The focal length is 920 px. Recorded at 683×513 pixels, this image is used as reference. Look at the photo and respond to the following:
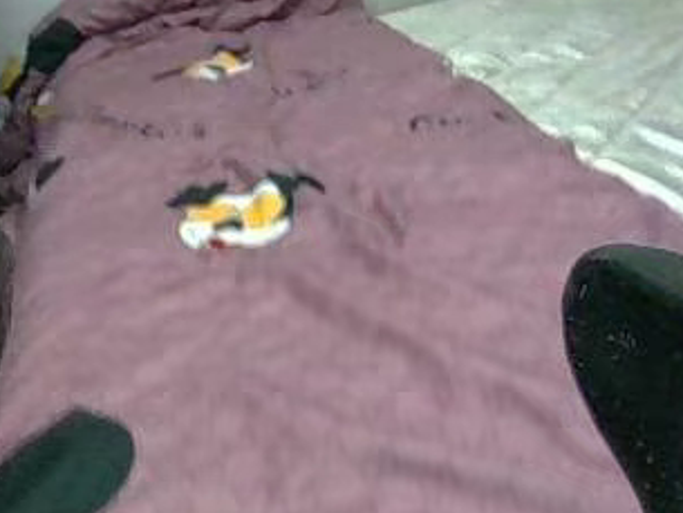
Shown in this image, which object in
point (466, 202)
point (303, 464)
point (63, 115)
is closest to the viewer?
point (303, 464)

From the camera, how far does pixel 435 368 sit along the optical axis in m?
0.46

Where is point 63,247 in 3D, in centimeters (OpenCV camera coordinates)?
(-22.3, -0.7, 70.9)

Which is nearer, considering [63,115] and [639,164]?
[639,164]

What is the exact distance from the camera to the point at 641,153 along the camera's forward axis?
29.49 inches

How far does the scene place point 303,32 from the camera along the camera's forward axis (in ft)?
3.99

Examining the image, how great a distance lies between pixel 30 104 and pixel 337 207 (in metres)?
0.74

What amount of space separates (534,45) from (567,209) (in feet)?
1.84

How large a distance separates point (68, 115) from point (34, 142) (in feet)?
0.69

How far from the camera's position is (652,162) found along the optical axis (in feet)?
2.40

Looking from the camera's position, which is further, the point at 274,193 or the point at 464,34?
the point at 464,34

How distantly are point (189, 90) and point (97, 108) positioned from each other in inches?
4.30

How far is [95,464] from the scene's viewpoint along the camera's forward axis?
0.43m

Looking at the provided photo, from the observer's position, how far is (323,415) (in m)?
0.44

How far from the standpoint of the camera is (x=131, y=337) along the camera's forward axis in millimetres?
546

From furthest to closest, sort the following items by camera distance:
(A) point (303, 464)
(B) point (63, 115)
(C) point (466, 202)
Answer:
(B) point (63, 115) → (C) point (466, 202) → (A) point (303, 464)

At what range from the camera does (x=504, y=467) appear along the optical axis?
0.39 meters

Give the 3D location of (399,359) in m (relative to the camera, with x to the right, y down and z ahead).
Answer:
(0.028, 0.052, 0.472)

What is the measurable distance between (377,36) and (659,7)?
0.36m

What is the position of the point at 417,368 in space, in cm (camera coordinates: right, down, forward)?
(3.7, 5.5, 46.3)

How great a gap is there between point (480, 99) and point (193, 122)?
0.943 ft

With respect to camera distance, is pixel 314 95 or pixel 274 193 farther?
pixel 314 95

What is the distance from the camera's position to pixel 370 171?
72.5 cm
